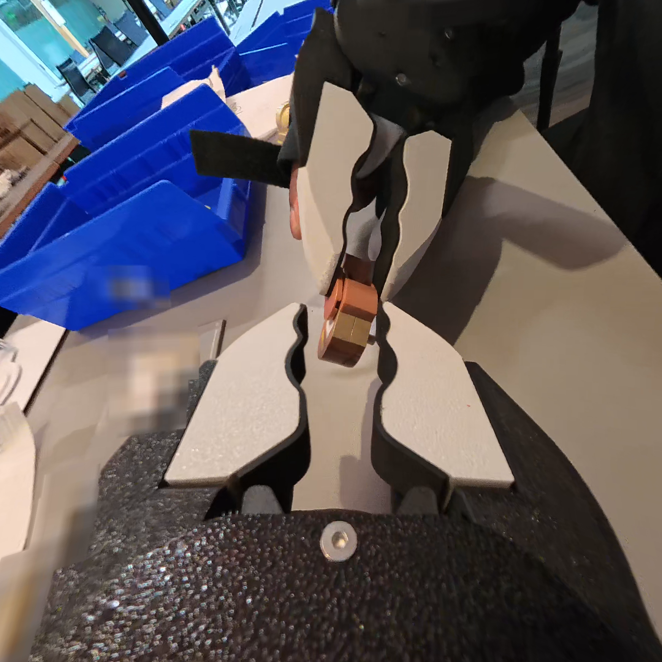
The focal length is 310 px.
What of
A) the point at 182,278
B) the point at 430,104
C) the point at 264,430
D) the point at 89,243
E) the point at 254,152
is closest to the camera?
the point at 264,430

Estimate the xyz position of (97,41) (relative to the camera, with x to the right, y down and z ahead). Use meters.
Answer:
(-2.549, -3.175, 3.479)

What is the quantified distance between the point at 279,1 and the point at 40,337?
2.043m

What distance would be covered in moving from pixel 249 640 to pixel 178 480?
0.032 m

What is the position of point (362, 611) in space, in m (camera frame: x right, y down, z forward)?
(0.004, 0.038, 0.042)

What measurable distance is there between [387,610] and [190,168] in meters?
0.514

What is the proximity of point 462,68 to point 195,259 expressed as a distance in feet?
0.899

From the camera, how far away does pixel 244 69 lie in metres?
0.636

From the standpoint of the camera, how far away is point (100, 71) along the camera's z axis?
4.420 m

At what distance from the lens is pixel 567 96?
127.8cm

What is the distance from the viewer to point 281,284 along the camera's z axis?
28.7 centimetres

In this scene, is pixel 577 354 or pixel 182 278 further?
pixel 182 278

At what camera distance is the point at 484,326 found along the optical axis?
0.185 meters

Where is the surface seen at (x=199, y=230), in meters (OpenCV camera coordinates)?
(-0.122, -0.094, 0.292)

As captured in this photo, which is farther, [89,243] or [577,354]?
[89,243]

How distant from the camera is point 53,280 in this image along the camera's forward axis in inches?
12.84

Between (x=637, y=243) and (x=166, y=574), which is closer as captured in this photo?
(x=166, y=574)

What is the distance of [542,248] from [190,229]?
287 mm

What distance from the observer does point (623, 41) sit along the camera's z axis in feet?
0.553

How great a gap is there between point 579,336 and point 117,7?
23.591 ft

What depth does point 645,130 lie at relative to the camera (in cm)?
16.1

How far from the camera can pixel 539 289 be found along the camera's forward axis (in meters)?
0.182

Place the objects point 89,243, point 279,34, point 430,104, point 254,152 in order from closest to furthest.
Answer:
point 430,104 < point 254,152 < point 89,243 < point 279,34
